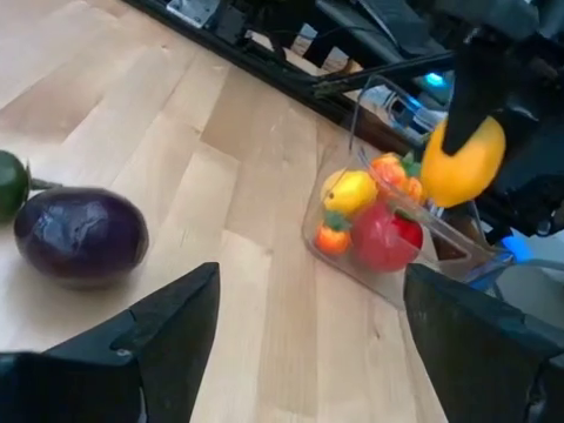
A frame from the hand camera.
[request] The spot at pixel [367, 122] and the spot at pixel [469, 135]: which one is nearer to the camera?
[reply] the spot at pixel [469, 135]
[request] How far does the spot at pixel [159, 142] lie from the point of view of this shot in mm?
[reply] 348 millimetres
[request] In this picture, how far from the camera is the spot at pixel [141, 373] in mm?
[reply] 60 millimetres
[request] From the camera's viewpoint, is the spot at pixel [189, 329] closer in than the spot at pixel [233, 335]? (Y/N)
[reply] Y
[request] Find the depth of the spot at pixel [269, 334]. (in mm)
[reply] 277 millimetres
